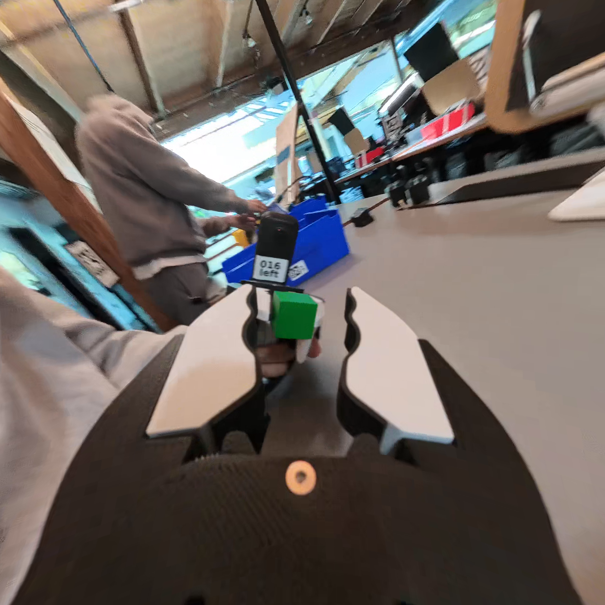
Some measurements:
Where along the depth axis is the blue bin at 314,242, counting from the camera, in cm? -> approx. 53.9 cm
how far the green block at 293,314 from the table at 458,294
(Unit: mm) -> approx. 228 mm
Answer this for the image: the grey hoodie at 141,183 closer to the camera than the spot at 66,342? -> no
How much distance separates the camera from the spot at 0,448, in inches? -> approx. 8.3 in
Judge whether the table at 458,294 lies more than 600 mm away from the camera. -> no
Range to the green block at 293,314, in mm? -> approx. 158 mm
